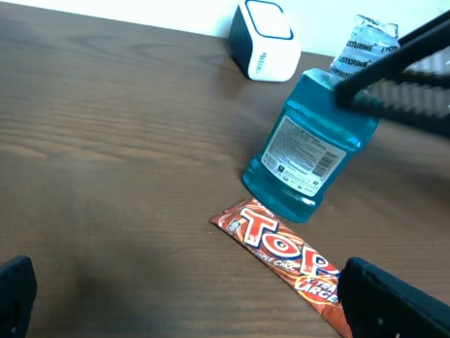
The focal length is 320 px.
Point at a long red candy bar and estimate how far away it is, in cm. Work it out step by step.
Pixel: (246, 221)
Edge pixels: (281, 278), (308, 246)
Size in pixels = √((308 − 281)² + (278 − 246)²) = 42 px
Real size ≈ 3.6 cm
Distance from the camera = focal length × real size / size in pixels = 320 × 3.6 / 42 = 27.4 cm
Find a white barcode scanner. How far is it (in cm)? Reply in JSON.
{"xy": [264, 42], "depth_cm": 46.4}
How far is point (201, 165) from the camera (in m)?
0.339
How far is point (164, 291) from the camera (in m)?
0.234
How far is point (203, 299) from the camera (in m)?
0.237
